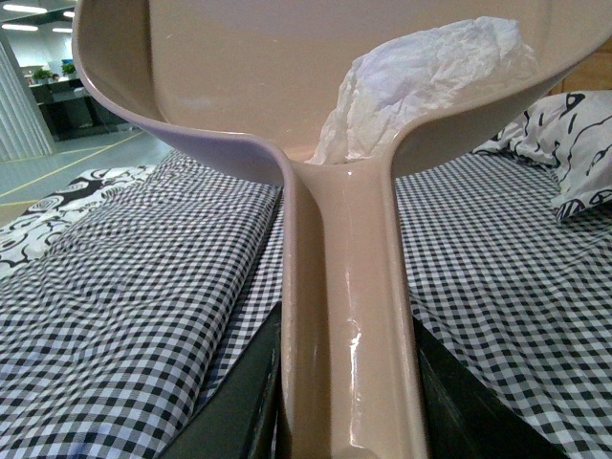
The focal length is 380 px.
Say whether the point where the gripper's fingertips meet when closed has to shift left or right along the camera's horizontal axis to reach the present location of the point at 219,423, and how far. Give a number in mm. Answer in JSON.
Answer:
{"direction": "left", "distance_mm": 23}

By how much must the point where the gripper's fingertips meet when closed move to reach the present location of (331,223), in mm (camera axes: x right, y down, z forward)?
(-2, -24, 1)

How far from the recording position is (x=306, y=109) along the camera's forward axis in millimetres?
188

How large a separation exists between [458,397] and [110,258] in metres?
0.760

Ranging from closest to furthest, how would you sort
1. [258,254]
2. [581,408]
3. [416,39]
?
[416,39], [581,408], [258,254]

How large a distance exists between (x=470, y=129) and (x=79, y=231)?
949mm

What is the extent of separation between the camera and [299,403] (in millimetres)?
74

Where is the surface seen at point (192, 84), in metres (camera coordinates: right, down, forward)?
(-0.061, -0.081, 0.205)

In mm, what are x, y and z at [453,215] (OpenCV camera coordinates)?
(331, -43, 849)

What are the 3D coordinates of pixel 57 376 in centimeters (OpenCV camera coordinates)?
(-31.1, 17.8, 47.5)

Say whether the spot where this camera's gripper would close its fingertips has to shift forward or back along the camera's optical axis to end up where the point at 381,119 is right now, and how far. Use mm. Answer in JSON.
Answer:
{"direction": "forward", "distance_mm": 42}

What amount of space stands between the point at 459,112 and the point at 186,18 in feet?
0.597

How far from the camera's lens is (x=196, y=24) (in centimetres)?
21.1

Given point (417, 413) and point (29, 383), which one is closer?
point (417, 413)

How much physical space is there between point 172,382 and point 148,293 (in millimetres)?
207

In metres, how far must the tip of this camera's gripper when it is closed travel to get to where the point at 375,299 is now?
0.016

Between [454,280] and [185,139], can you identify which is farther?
[454,280]

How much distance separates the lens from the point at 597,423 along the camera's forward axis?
1.265 ft

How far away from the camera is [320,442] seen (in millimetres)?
77

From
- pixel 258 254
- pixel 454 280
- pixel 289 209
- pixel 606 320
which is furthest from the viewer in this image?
pixel 258 254

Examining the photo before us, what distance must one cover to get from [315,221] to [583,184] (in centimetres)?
76.5

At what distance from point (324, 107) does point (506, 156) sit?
1132 mm

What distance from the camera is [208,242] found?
731mm

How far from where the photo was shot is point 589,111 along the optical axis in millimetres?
789

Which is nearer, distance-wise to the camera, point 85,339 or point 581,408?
point 581,408

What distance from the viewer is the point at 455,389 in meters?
0.072

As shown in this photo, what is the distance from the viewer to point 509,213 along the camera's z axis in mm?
815
